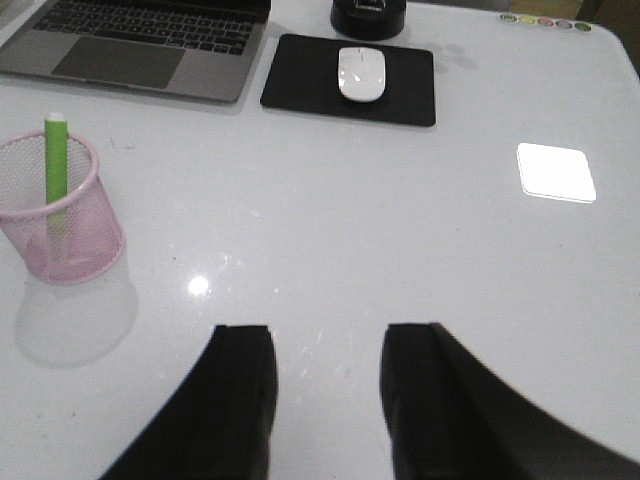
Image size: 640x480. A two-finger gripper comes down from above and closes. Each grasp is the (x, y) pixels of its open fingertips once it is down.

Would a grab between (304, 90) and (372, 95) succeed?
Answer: No

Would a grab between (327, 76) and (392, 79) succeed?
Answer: Yes

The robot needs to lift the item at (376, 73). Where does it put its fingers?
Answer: [[329, 79], [391, 83]]

